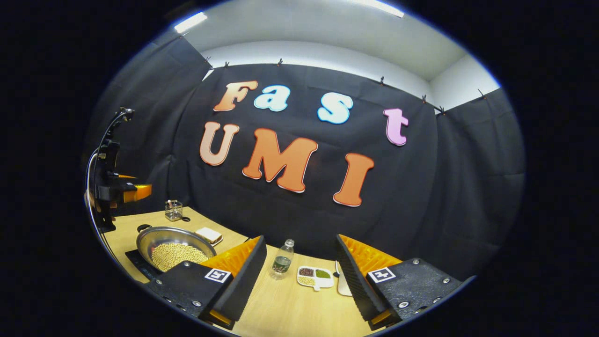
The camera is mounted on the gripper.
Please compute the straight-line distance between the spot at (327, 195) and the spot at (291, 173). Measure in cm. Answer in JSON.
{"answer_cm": 20.5}
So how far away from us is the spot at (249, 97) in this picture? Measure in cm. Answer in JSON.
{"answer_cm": 75.1}
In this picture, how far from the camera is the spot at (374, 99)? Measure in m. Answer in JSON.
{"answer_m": 0.644}
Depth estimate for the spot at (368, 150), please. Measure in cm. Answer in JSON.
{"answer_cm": 66.6}
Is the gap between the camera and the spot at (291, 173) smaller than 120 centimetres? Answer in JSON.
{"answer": true}
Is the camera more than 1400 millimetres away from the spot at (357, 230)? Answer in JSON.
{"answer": false}
